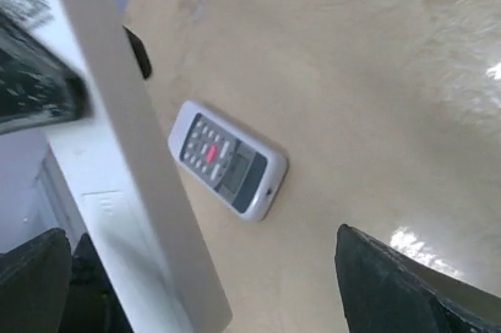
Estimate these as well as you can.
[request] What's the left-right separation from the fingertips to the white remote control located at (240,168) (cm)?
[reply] 2.7 to the right
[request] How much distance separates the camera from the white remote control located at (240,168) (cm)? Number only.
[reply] 35.5
